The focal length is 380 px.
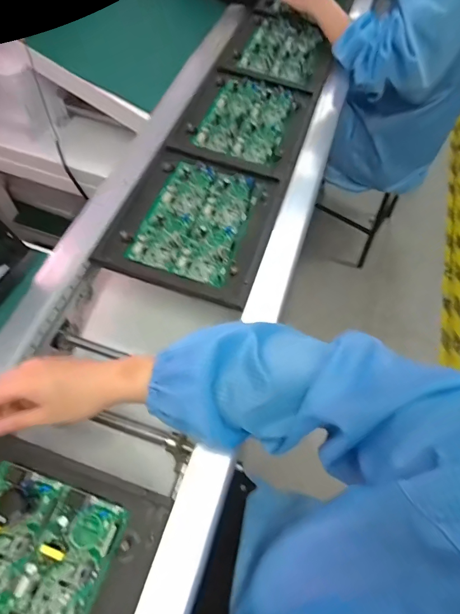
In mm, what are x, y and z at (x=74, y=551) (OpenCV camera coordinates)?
(-154, 243, 382)

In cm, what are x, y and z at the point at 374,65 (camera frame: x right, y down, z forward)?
(29.1, -48.8, 77.6)

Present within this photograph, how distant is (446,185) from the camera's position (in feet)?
5.534

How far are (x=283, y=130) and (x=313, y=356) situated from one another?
0.483m

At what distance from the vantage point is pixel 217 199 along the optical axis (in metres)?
0.623

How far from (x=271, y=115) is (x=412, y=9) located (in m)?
0.324

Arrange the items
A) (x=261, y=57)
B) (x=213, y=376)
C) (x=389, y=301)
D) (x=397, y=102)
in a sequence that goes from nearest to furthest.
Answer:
(x=213, y=376)
(x=261, y=57)
(x=397, y=102)
(x=389, y=301)

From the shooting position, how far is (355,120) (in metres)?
1.040

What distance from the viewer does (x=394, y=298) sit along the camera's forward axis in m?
1.434

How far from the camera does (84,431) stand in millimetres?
587

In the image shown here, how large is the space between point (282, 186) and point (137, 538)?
1.765 ft

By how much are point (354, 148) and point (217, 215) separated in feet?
2.261

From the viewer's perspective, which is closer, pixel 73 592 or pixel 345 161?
pixel 73 592

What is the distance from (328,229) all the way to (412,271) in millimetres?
344

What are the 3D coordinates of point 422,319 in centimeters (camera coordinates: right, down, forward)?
(69.8, 4.6, 139.6)

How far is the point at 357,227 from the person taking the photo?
4.665ft

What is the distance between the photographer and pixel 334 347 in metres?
0.415

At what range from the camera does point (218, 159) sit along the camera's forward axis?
0.666 metres

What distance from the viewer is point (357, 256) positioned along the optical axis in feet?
4.797

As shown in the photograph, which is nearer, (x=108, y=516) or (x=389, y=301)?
(x=108, y=516)

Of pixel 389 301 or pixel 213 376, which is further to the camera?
pixel 389 301

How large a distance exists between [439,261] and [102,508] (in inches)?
58.62

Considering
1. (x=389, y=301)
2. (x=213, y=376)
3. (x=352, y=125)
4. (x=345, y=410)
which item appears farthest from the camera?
(x=389, y=301)
